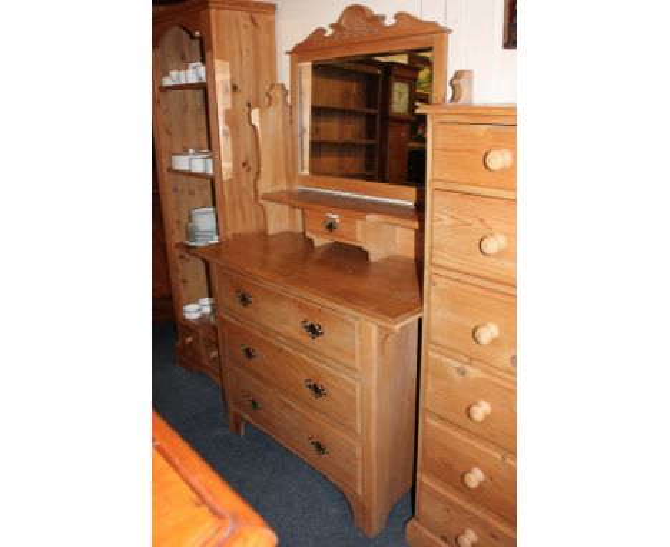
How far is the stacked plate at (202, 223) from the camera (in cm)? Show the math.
Edge pixels: (202, 206), (202, 245)
Real size: about 21.3 cm
Size in pixels = 245 - 206 = 39 px
Focal length: about 500 px
Depth = focal length * real size / size in pixels = 500 * 21.3 / 39 = 273.1 cm
